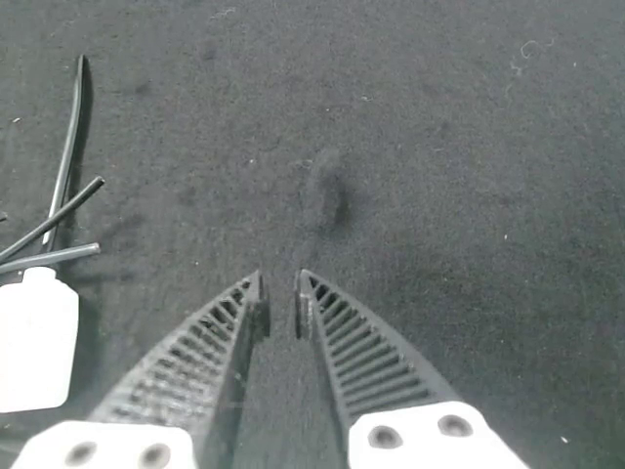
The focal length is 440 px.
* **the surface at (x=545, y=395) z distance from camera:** 17 cm
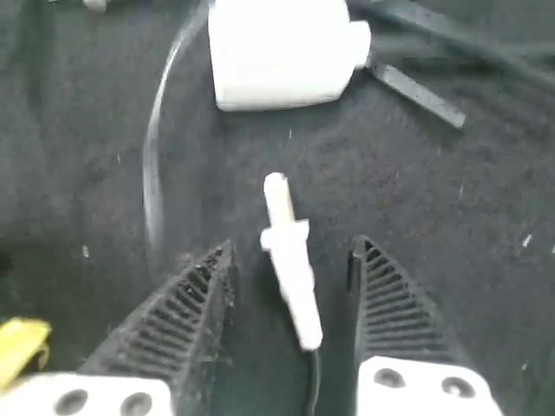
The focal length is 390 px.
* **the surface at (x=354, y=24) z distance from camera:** 14 cm
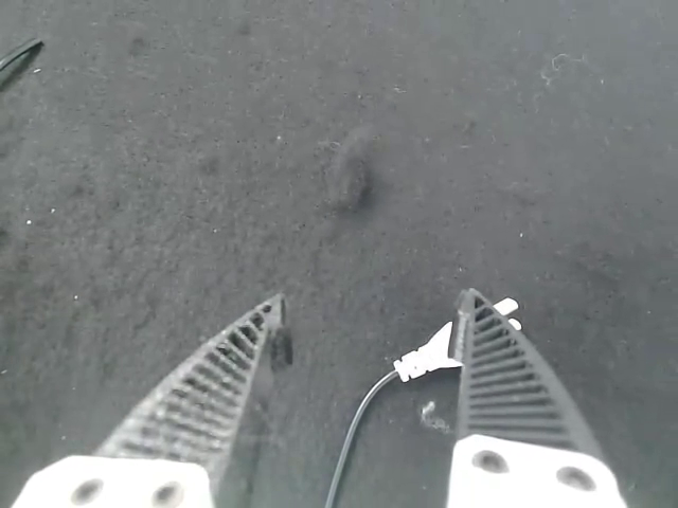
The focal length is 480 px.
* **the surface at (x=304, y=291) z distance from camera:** 20 cm
